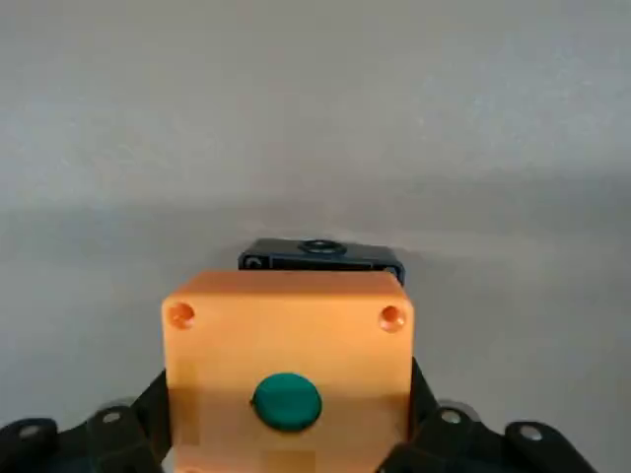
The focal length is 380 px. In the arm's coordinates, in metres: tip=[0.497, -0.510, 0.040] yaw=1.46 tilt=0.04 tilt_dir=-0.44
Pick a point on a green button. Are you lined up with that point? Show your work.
Green button: at (286, 402)
Going straight down, the gripper lands at: (296, 365)
Offset right in the image ≈ -0.001 m
Offset up in the image ≈ 0.007 m (measured parallel to the ground, though from here the point appears below the landing spot)
Image right, in the arm's axes = (cos(yaw), sin(yaw)) = (cos(1.46), sin(1.46)) = (0.111, 0.994)
Image up, in the arm's axes = (-sin(yaw), cos(yaw)) = (-0.994, 0.111)
Move = offset right × image right + offset up × image up = -0.001 × (0.111, 0.994) + 0.007 × (-0.994, 0.111) = (-0.007, 0.000) m
New position = tip + move = (0.497, -0.510) + (-0.007, 0.000) = (0.490, -0.510) m
Distance to move = √((-0.007)² + 0.000²) = 0.007 m
Lined up (within 0.02 m)? 0.007 < 0.02, so yes
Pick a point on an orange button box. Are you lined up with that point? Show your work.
Orange button box: at (286, 369)
Going straight down, the gripper lands at: (296, 365)
Offset right in the image ≈ 0.000 m
Offset up in the image ≈ 0.018 m
Image right, in the arm's axes = (cos(yaw), sin(yaw)) = (cos(1.46), sin(1.46)) = (0.111, 0.994)
Image up, in the arm's axes = (-sin(yaw), cos(yaw)) = (-0.994, 0.111)
Move = offset right × image right + offset up × image up = 0.000 × (0.111, 0.994) + 0.018 × (-0.994, 0.111) = (-0.018, 0.002) m
New position = tip + move = (0.497, -0.510) + (-0.018, 0.002) = (0.479, -0.508) m
Distance to move = √((-0.018)² + 0.002²) = 0.018 m
Lined up (within 0.02 m)? 0.018 < 0.02, so yes
